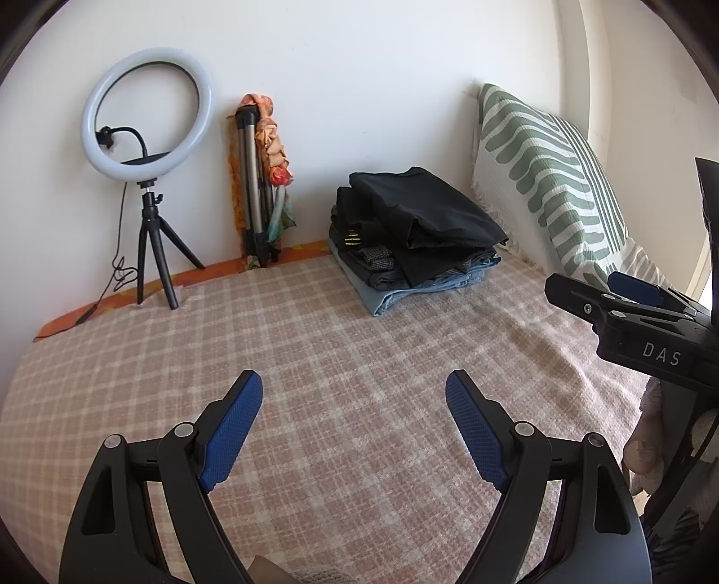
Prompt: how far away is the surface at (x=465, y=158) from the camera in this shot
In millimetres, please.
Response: 638 millimetres.

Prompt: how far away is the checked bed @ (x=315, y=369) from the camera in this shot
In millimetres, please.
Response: 312 millimetres.

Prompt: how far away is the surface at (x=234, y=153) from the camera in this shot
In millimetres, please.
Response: 417 millimetres.

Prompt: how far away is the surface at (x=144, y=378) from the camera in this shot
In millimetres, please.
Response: 277 millimetres.

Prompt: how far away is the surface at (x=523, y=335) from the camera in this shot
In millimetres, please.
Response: 341 millimetres.

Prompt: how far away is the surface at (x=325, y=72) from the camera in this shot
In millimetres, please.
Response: 402 millimetres.

